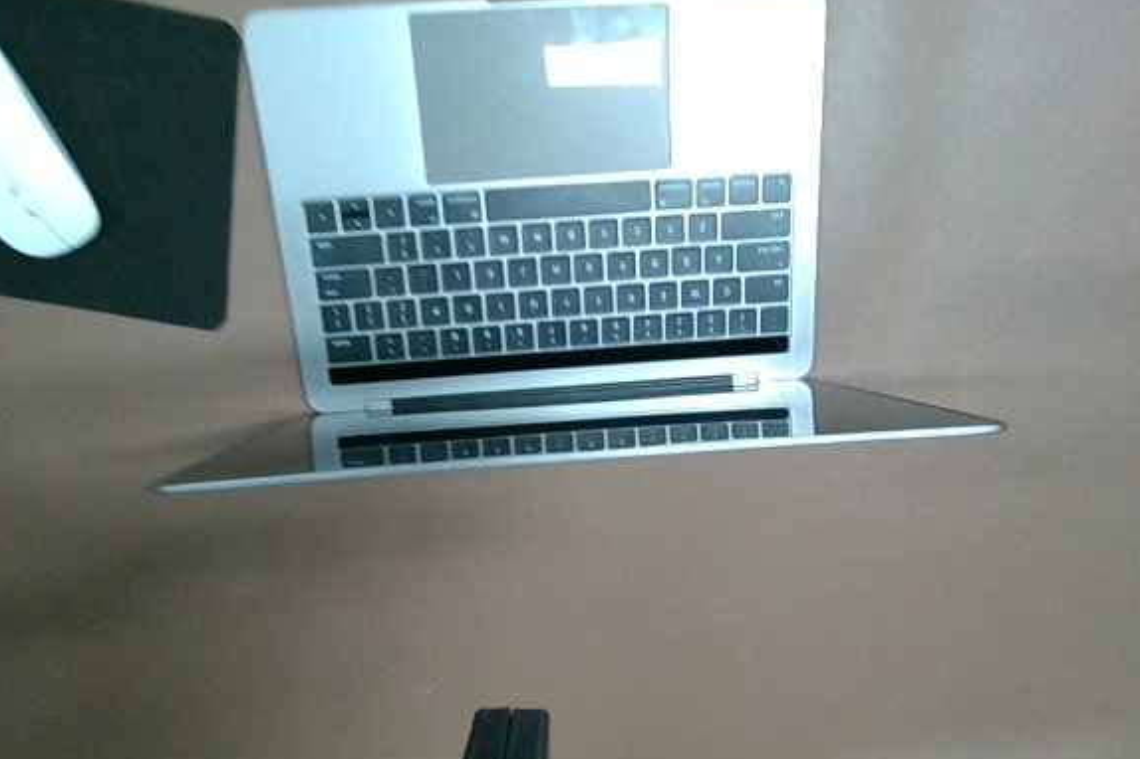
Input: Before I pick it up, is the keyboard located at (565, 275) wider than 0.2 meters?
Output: no
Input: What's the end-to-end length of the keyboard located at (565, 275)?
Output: approximately 0.272 meters
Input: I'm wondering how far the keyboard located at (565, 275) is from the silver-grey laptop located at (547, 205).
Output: approximately 0.039 meters
